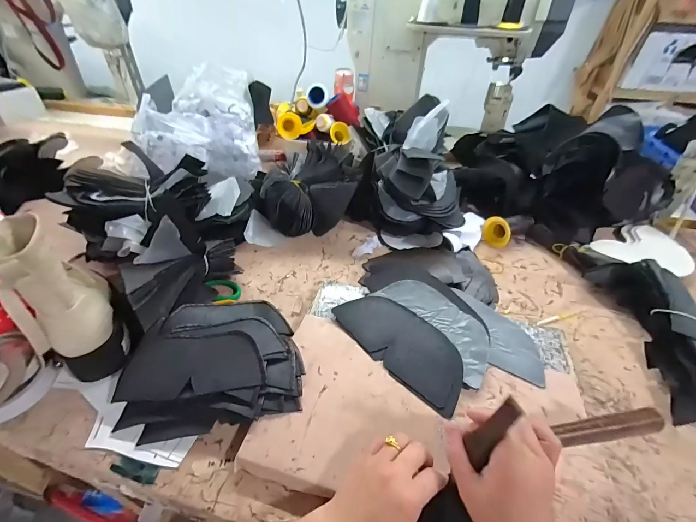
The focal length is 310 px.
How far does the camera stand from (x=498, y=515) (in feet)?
0.849

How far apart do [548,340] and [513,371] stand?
90mm

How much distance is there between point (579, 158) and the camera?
0.631m

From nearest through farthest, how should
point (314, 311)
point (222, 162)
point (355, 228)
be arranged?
point (314, 311)
point (355, 228)
point (222, 162)

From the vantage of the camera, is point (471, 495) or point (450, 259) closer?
point (471, 495)

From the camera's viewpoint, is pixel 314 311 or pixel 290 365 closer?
pixel 290 365

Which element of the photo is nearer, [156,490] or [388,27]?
[156,490]

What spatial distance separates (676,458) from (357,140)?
729 mm

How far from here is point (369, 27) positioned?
868 millimetres

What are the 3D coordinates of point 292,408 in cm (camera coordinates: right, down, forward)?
(-6.9, 18.4, 38.9)

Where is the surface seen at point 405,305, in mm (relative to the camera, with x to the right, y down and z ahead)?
(92, 71, 498)

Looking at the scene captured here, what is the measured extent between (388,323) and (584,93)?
6.596 feet

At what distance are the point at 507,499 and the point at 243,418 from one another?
0.284 m

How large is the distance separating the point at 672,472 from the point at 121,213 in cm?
85.6

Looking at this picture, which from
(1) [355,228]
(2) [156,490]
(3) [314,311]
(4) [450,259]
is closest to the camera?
(2) [156,490]

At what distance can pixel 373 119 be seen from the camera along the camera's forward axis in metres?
0.726

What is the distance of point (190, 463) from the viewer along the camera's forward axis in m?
0.360

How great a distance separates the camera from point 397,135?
26.03 inches

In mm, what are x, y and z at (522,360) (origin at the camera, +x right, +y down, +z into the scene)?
(249, 142, 446)

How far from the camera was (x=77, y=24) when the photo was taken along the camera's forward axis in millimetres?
694

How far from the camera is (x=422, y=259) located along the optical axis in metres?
0.573

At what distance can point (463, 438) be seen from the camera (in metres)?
0.300

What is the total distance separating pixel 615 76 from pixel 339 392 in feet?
6.822
